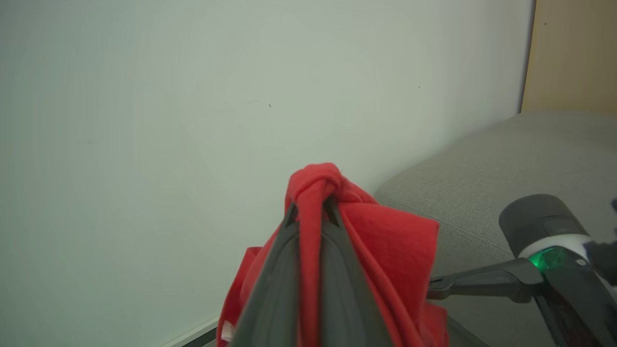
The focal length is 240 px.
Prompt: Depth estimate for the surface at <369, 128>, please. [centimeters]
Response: 76 cm

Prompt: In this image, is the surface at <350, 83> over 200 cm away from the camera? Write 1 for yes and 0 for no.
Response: 0

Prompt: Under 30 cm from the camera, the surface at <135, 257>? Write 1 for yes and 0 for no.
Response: 0

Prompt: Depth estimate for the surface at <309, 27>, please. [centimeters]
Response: 56 cm

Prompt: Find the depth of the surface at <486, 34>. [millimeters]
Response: 924 mm

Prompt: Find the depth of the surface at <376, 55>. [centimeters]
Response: 69 cm

